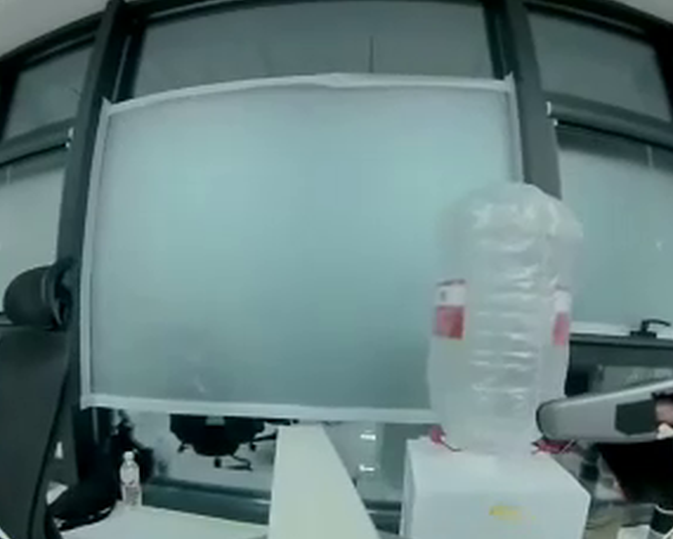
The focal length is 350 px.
[INFO] camera depth of the spot at <126, 270>: 1.3m
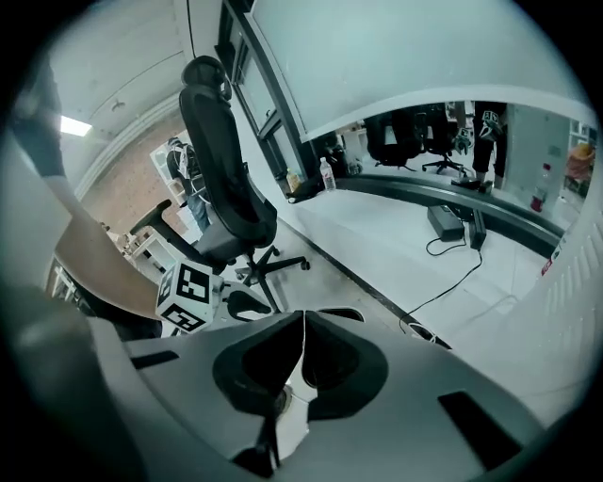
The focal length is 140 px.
[INFO] camera depth of the spot at <285, 163>: 1.8m
